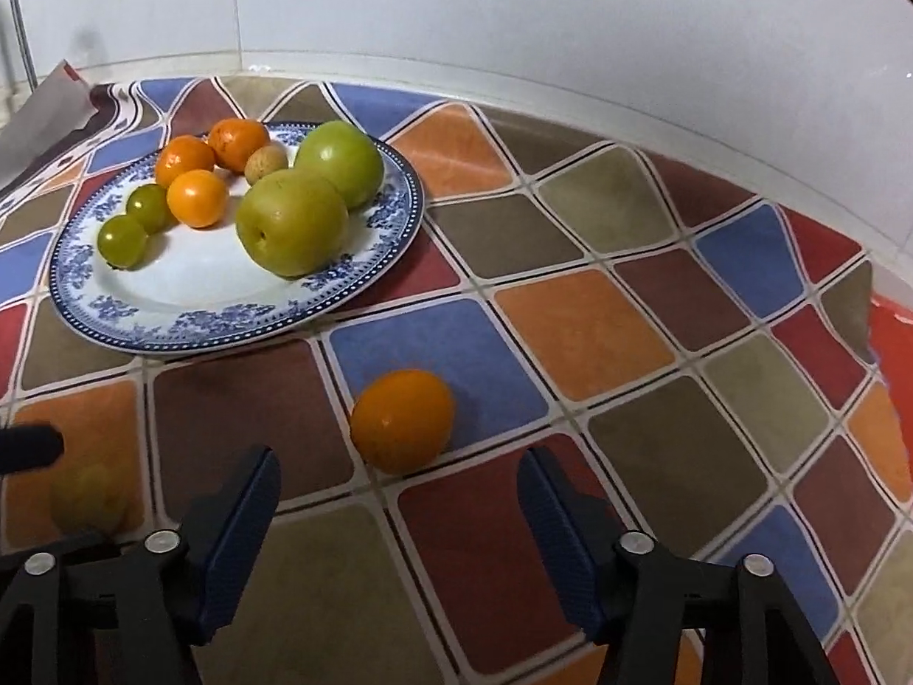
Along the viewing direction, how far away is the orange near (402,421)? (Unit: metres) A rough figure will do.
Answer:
0.13
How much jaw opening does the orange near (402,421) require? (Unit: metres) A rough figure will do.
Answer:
0.04
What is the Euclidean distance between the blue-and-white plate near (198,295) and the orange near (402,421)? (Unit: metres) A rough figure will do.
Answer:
0.12
